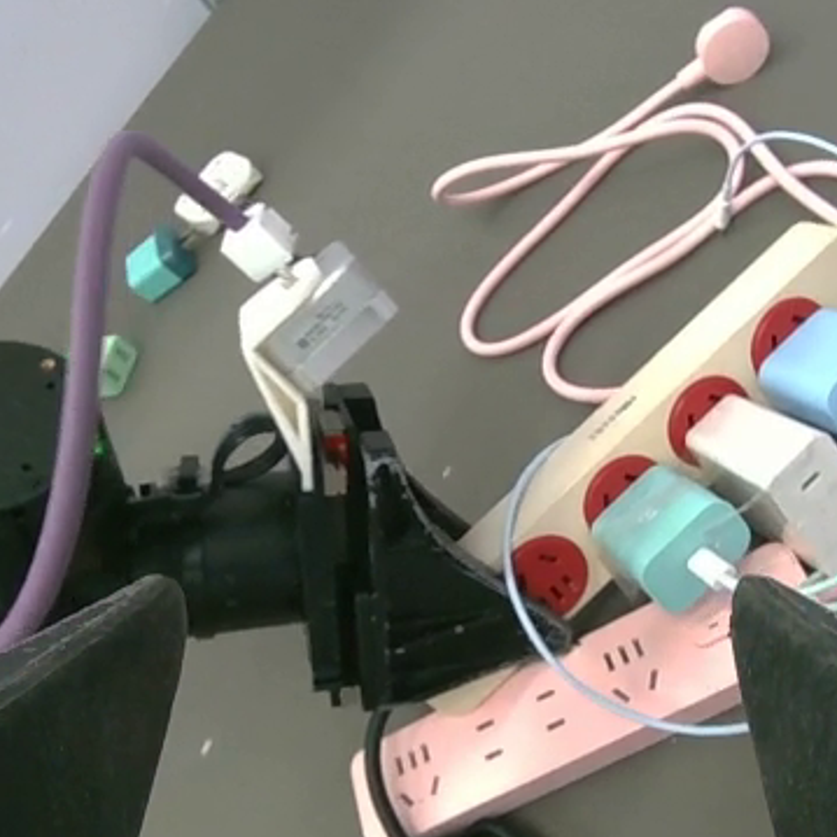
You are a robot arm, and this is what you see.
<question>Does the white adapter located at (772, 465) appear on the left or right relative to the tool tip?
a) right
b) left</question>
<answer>a</answer>
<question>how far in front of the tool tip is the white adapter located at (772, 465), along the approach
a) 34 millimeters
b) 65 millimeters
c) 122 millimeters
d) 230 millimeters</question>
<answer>c</answer>
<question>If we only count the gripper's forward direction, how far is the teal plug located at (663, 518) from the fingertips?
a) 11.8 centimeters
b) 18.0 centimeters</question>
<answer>a</answer>
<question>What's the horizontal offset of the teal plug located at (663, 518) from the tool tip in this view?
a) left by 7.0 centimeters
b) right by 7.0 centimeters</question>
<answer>b</answer>
